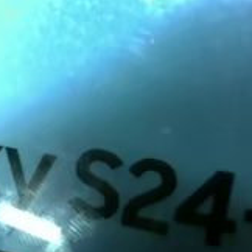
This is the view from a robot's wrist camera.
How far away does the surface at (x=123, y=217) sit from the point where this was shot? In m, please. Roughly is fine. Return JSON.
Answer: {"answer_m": 0.06}
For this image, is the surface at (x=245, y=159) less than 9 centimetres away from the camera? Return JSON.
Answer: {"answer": true}
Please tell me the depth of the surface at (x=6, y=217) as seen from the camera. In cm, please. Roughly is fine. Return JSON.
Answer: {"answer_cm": 7}
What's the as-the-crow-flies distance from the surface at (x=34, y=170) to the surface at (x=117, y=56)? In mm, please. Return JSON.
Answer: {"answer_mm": 18}
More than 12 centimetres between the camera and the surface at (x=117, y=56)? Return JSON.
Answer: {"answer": false}
